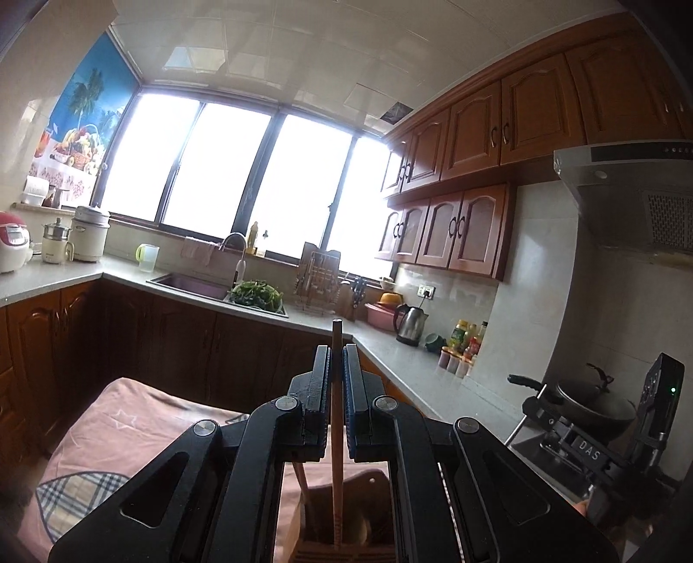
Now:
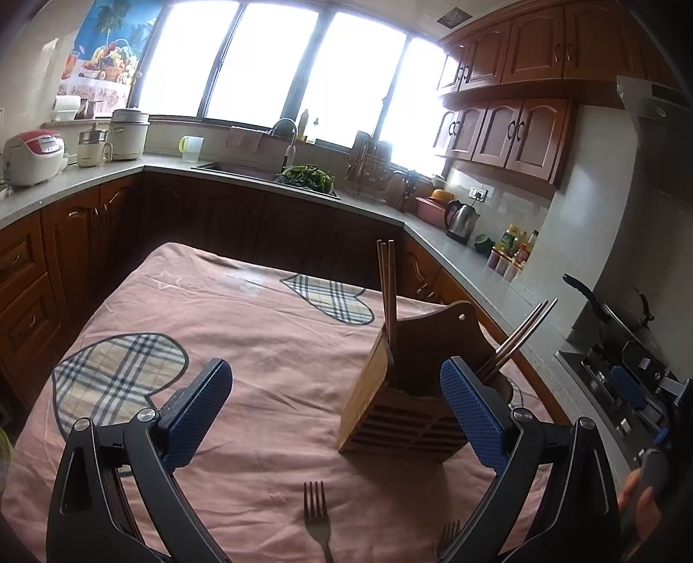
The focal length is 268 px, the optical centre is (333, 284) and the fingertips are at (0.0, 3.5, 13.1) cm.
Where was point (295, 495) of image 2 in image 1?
out of view
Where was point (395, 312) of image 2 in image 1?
[307, 485]
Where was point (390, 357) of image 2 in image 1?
[302, 521]
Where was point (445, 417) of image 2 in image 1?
[364, 554]
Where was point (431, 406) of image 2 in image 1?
[347, 549]
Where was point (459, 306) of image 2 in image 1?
[369, 473]
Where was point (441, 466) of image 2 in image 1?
out of view
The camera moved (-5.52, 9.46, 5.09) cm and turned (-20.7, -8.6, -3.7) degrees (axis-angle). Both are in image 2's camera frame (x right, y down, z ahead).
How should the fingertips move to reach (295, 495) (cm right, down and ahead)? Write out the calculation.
In image 1: out of view, so can't triangulate
Depth by eye: about 19.2 cm
Right of the camera: about -3.5 cm
Down from the camera: about 19.9 cm
Offset = (right, down, depth) - fingertips = (-3.5, 19.9, 19.2) - (0.0, 3.5, 13.1) = (-3.5, 16.4, 6.1) cm
Between the fingers? no
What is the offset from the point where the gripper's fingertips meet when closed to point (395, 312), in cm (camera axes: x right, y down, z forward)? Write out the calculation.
In image 1: (307, 485)
Lens distortion: too large to triangulate
Depth by eye: about 23.5 cm
Right of the camera: about 5.5 cm
Down from the camera: about 2.6 cm
Offset = (right, down, depth) - fingertips = (5.5, 2.6, 23.5) - (0.0, 3.5, 13.1) = (5.5, -0.9, 10.4) cm
Between the fingers? no
